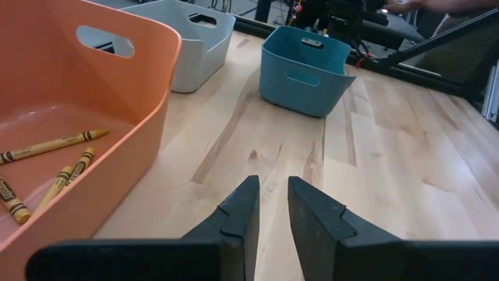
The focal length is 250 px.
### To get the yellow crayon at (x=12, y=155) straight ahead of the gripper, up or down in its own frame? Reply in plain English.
For pointing at the yellow crayon at (x=12, y=155), the required vertical shift in the gripper frame is down.

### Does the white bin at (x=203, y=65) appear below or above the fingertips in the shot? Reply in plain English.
In the shot, the white bin at (x=203, y=65) is above the fingertips.

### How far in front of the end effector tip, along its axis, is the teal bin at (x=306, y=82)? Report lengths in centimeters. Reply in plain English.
In the pointing direction, the distance still to close between the jaws and the teal bin at (x=306, y=82) is 27.1 cm.

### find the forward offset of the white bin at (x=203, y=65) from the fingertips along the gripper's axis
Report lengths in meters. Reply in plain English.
The remaining forward travel before the fingers are even with the white bin at (x=203, y=65) is 0.297 m.

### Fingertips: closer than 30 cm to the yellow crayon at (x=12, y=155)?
Yes.

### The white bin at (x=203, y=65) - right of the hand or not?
No.

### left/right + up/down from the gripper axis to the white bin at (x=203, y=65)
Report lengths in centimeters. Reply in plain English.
In the gripper frame, pointing the fingers straight at the white bin at (x=203, y=65) calls for a shift of 8.3 cm left and 3.5 cm up.

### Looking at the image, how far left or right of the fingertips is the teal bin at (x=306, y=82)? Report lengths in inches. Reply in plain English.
For the fingers to line up with the teal bin at (x=306, y=82), the hand should shift 2.6 in right.

